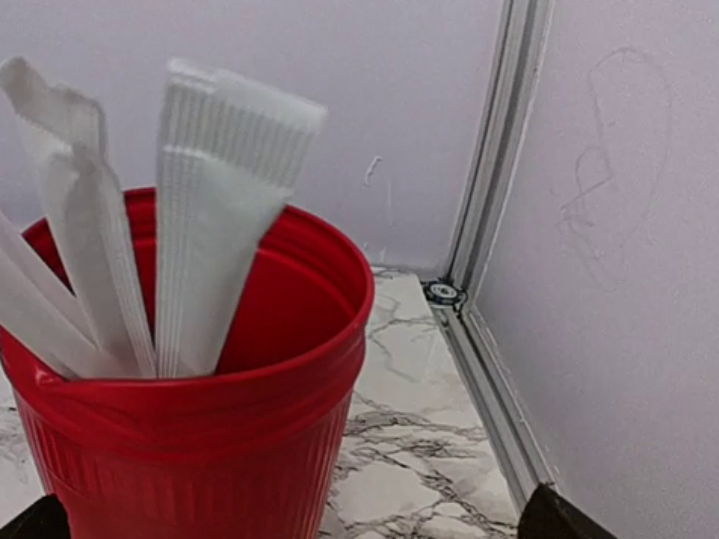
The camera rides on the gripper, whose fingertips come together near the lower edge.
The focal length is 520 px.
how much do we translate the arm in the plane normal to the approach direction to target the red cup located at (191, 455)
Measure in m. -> Translate 0.022 metres left and 0.007 metres up.
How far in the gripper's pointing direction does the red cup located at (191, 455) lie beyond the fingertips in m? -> Close to 0.015 metres.
